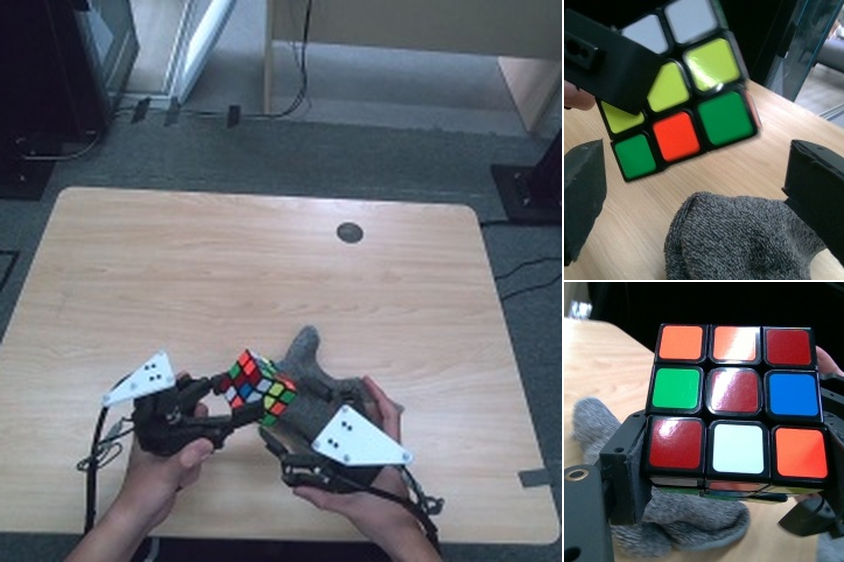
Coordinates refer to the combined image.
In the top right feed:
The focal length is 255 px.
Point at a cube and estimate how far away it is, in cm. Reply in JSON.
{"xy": [685, 98], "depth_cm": 7.3}
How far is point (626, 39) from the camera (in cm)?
6.7
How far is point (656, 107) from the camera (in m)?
0.076
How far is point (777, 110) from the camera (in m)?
0.491
